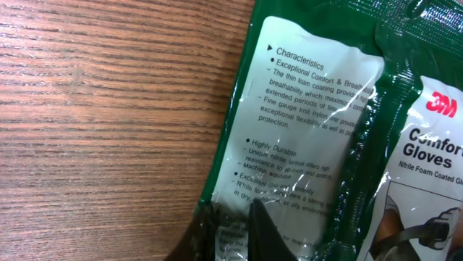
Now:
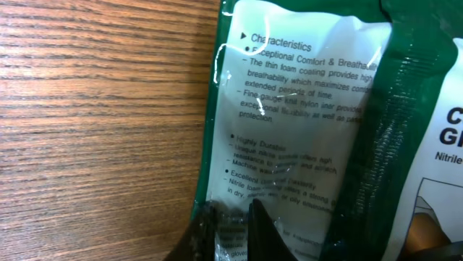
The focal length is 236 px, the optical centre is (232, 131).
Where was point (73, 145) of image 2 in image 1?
[180, 164]
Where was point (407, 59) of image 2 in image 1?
moved
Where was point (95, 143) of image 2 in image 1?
[196, 164]
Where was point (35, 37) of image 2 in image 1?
[167, 76]
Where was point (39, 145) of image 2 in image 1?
[155, 162]
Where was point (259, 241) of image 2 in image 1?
on the gripper
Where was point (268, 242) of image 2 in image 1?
on the gripper
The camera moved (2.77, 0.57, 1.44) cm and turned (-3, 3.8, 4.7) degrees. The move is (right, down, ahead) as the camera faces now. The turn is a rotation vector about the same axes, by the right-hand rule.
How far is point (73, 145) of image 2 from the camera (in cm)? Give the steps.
Same point in image 1: (180, 164)
Lens distortion: small
Without the rotation = (180, 164) rotated by (3, -3.8, -4.7) degrees = (166, 157)
Parallax in x = 166 - 73 = 93 px
Pixels from centre = 166 - 232 = -66 px
Depth = (focal length × move right - pixels from centre × move ahead) / parallax = (236 × 2.77 - (-66) × 1.44) / 93 = (653.72 - (-95.04)) / 93 = 748.76 / 93 = 8.1 cm
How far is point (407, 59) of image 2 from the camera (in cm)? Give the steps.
Same point in image 1: it moved, so can't triangulate
Estimated depth ≈ 8.7 cm
